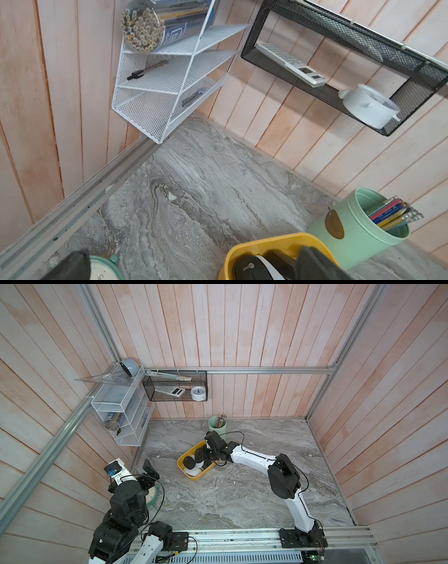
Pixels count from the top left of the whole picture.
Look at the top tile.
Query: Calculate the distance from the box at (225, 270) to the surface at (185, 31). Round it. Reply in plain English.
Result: Straight-line distance, the box at (225, 270) to the surface at (185, 31): 39 cm.
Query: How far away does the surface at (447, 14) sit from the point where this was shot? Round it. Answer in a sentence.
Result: The surface at (447, 14) is at a depth of 49 cm.
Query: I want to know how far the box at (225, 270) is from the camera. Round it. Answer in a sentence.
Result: The depth of the box at (225, 270) is 38 cm.
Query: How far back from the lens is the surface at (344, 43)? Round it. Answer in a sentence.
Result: The surface at (344, 43) lies at roughly 49 cm from the camera.
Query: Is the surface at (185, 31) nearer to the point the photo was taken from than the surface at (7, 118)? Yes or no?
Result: No
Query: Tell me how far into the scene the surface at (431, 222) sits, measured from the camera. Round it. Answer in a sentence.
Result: The camera is separated from the surface at (431, 222) by 71 cm.
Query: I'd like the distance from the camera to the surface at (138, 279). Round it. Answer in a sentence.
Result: From where the picture was taken, the surface at (138, 279) is about 37 cm away.
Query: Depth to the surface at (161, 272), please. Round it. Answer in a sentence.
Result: The estimated depth of the surface at (161, 272) from the camera is 39 cm.
